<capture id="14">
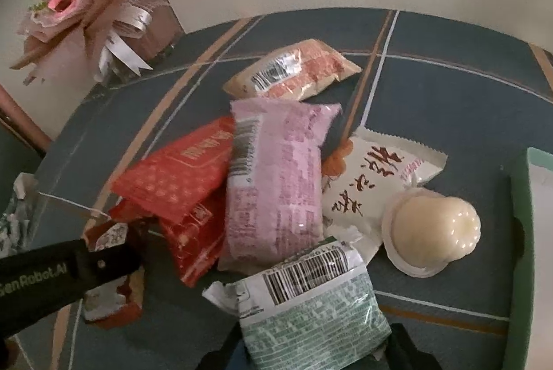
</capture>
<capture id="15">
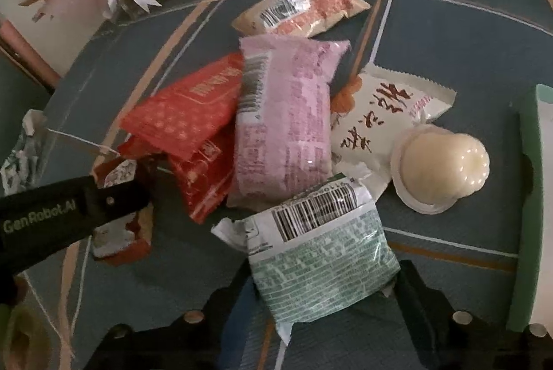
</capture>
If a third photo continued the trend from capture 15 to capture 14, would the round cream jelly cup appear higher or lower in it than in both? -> lower
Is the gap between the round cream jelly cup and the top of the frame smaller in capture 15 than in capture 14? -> yes
